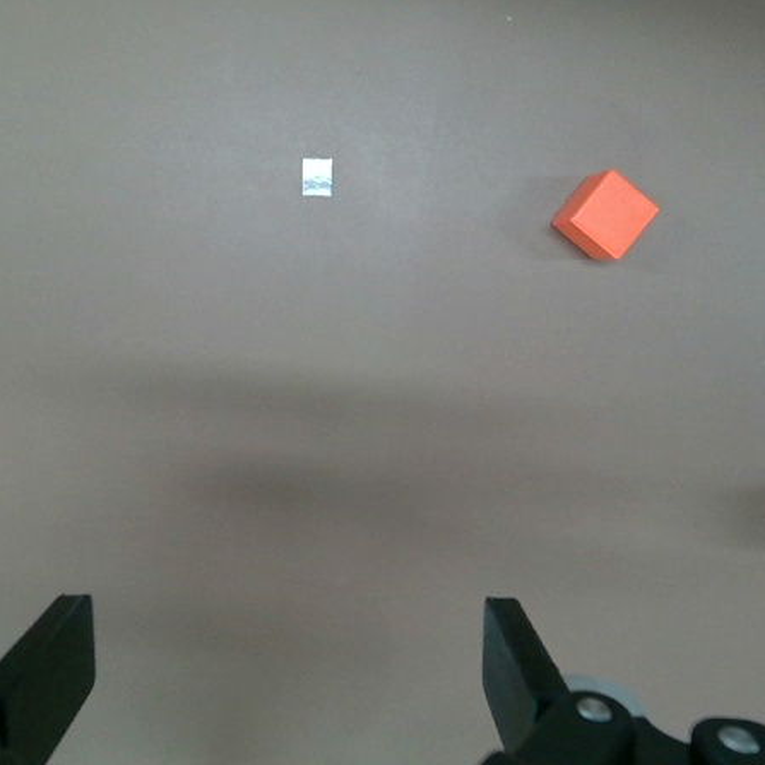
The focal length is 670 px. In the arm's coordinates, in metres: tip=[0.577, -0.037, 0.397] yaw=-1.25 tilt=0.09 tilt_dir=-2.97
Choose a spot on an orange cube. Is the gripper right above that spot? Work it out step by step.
Orange cube: pixel (606, 213)
Spot straight below the gripper: (326, 350)
Offset right in the image ≈ 0.214 m
Offset up in the image ≈ 0.109 m
Image right, in the arm's axes = (cos(yaw), sin(yaw)) = (cos(-1.25), sin(-1.25)) = (0.315, -0.949)
Image up, in the arm's axes = (-sin(yaw), cos(yaw)) = (0.949, 0.315)
Move = offset right × image right + offset up × image up = 0.214 × (0.315, -0.949) + 0.109 × (0.949, 0.315) = (0.171, -0.169) m
New position = tip + move = (0.577, -0.037) + (0.171, -0.169) = (0.748, -0.206) m
Length of the move = √(0.171² + (-0.169)²) = 0.240 m
Lined up (within 0.02 m)? 0.240 ≥ 0.02, so no
